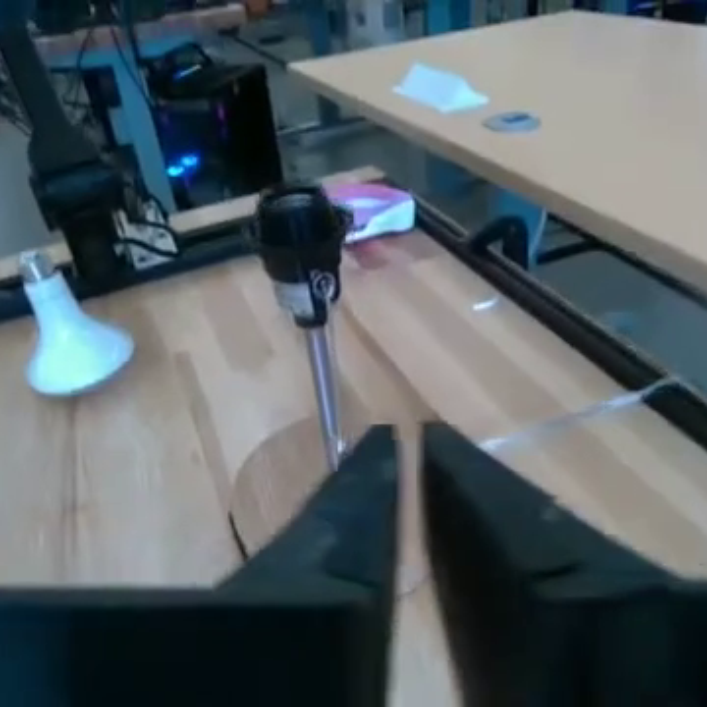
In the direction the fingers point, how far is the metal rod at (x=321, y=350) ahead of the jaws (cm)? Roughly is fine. ~22 cm
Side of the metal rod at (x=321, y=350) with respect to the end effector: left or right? left
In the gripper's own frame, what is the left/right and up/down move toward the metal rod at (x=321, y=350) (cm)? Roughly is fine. left by 3 cm; down by 6 cm
